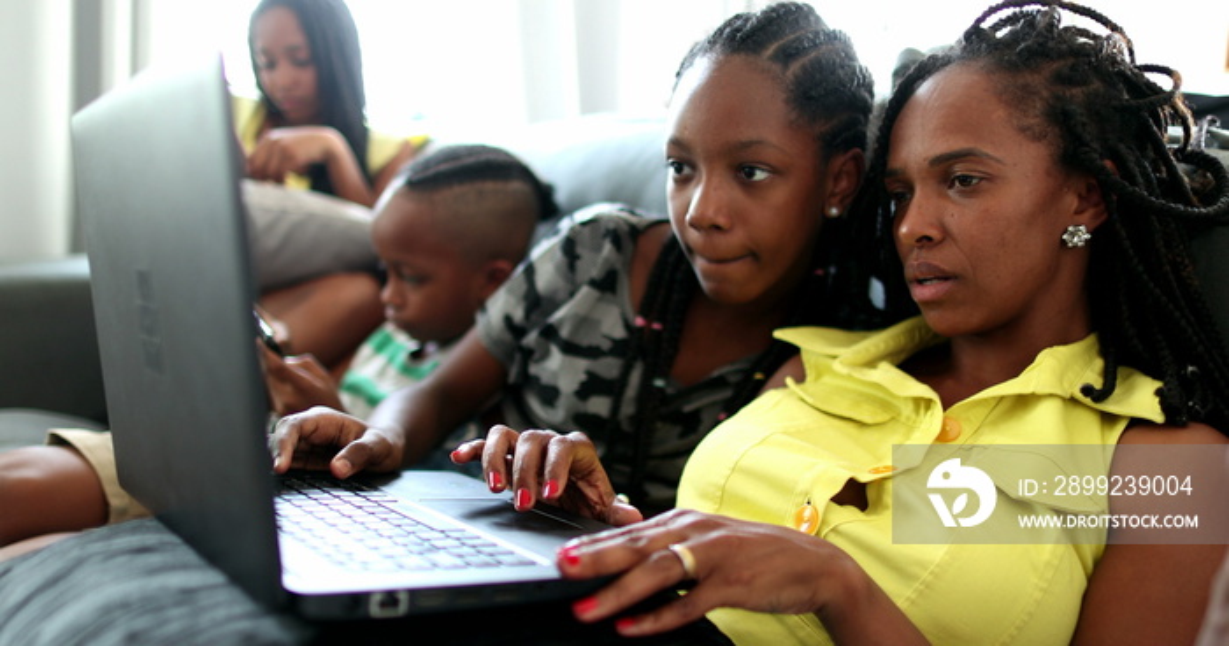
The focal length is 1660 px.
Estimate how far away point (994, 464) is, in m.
1.191
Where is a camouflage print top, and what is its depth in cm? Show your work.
Location: (590, 348)
Edge pixels: (538, 246), (671, 506)
Apparent size = √((671 − 538)² + (506 − 246)²) = 292 px
Physical size ≈ 27.0 cm
Depth = focal length × physical size / apparent size = 1660 × 27.0 / 292 = 153.5 cm
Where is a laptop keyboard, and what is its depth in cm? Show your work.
Location: (378, 531)
Edge pixels: (274, 502), (532, 562)
Apparent size = √((532 − 274)² + (562 − 502)²) = 265 px
Physical size ≈ 17.2 cm
Depth = focal length × physical size / apparent size = 1660 × 17.2 / 265 = 107.7 cm
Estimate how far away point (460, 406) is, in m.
1.610
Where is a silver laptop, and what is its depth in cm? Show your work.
Location: (225, 402)
Edge pixels: (72, 118), (415, 608)
Apparent size = √((415 − 72)² + (608 − 118)²) = 598 px
Physical size ≈ 36.3 cm
Depth = focal length × physical size / apparent size = 1660 × 36.3 / 598 = 100.8 cm
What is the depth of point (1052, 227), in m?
1.224
